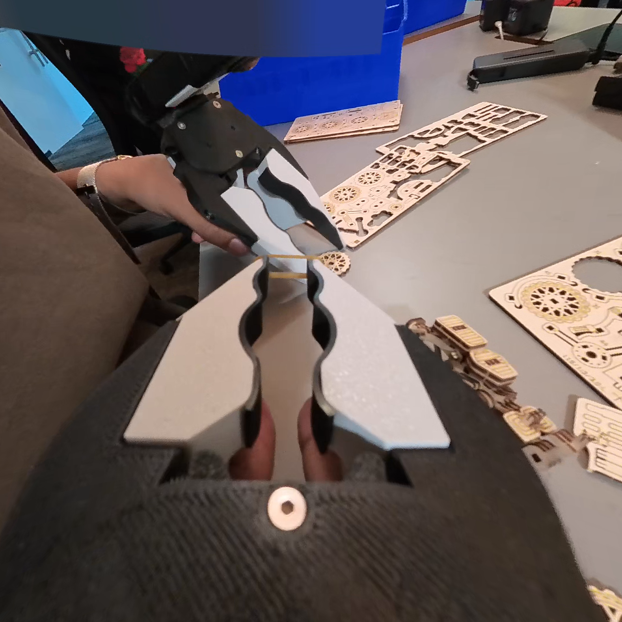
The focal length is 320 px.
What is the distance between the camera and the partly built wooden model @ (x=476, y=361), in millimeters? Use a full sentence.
The distance between the lens and the partly built wooden model @ (x=476, y=361) is 156 mm.
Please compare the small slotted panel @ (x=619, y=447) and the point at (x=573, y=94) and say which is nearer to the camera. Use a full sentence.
When the small slotted panel @ (x=619, y=447) and the point at (x=573, y=94) are compared by distance to the camera, the closer is the small slotted panel @ (x=619, y=447).
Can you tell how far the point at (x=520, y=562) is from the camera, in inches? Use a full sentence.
The distance between the lens and the point at (x=520, y=562) is 1.9 in.
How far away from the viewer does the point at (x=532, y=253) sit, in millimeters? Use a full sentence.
Relative to the camera, the point at (x=532, y=253) sits at a depth of 243 mm.
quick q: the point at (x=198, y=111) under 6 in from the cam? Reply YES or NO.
NO.
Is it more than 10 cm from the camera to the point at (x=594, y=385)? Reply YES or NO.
YES.
